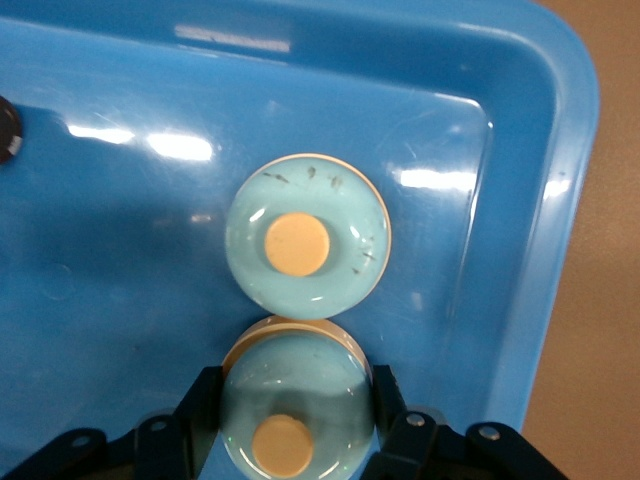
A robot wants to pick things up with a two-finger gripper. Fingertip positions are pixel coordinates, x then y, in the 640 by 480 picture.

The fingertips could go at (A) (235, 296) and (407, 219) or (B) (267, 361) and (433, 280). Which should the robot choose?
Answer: A

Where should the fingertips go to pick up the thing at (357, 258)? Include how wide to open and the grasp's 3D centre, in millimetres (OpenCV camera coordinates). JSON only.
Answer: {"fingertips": [[248, 150], [369, 312]], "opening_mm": 78, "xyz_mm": [-5, -4, 149]}

